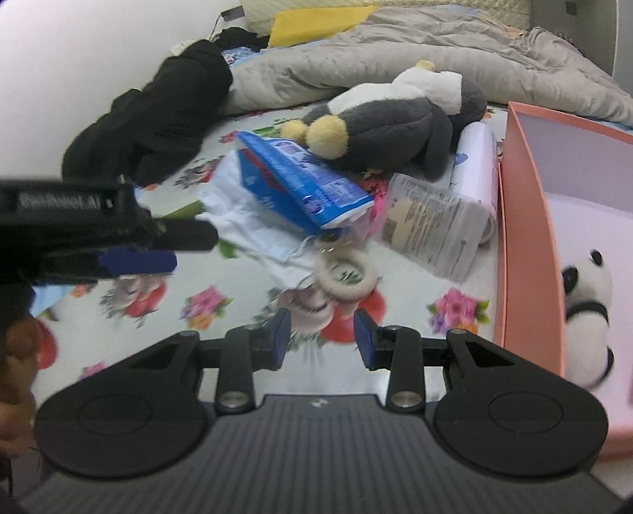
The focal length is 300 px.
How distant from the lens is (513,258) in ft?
0.658

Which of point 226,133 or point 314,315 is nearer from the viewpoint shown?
point 314,315

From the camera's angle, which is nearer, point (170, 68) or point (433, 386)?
point (433, 386)

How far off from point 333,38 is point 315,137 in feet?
3.480

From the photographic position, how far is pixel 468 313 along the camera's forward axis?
9.33 inches

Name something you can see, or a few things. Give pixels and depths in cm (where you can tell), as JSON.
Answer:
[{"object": "orange box", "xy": [526, 253], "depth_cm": 16.9}, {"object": "panda plush", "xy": [586, 301]}, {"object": "white roll", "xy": [475, 158], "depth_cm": 30.2}, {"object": "clear plastic box", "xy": [431, 225]}, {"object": "fluffy white ring", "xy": [348, 273]}, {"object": "grey duvet", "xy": [396, 59], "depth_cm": 51.1}]

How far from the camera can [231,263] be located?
334 millimetres

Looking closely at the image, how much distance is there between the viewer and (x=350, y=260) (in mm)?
299

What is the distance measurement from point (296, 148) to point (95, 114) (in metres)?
1.463

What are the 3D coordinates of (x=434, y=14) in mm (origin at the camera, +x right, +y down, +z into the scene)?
(399, -818, 731)

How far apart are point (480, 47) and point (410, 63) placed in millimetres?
305

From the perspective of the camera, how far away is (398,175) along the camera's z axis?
30.8cm

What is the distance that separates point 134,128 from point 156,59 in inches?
56.39

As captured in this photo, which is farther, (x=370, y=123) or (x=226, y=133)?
(x=226, y=133)

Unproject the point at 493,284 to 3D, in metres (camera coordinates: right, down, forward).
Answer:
(0.168, 0.035, 0.249)

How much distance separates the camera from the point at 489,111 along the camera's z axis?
447mm

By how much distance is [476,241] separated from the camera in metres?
0.250

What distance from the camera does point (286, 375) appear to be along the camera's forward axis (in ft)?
0.761
